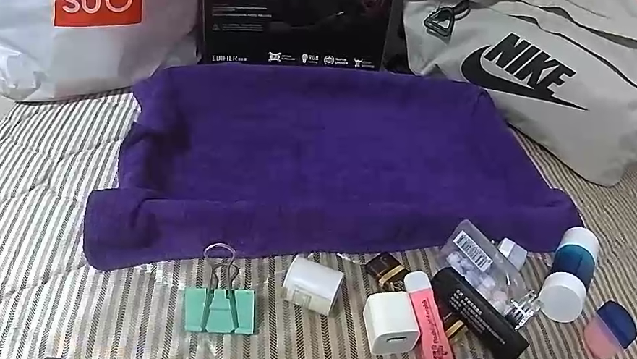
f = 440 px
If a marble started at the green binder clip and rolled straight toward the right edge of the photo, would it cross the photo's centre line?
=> yes
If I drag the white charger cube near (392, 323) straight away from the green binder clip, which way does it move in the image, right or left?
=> right
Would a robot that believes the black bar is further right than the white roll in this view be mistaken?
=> no
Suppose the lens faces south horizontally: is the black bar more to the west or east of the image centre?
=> west
